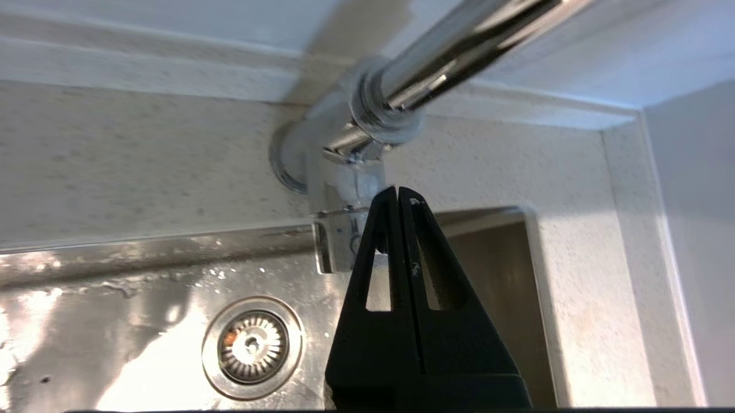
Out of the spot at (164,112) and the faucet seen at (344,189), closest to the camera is the faucet seen at (344,189).
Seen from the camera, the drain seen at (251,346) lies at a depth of 43.6 centimeters.
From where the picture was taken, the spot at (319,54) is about 23.0 centimeters away.
